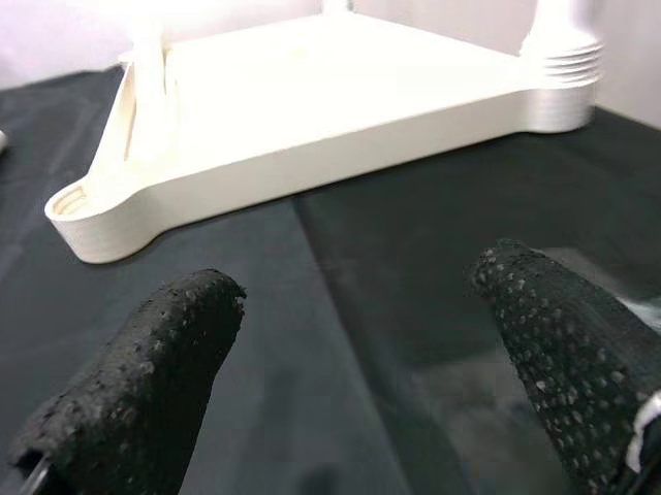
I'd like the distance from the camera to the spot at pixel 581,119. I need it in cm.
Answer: 29.8 cm
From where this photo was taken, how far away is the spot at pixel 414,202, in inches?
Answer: 10.4 in
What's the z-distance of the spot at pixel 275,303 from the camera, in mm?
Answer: 206 mm
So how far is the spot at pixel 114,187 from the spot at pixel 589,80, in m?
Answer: 0.315 m
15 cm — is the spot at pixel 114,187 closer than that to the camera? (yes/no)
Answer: no
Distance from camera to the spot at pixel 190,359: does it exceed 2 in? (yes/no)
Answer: yes
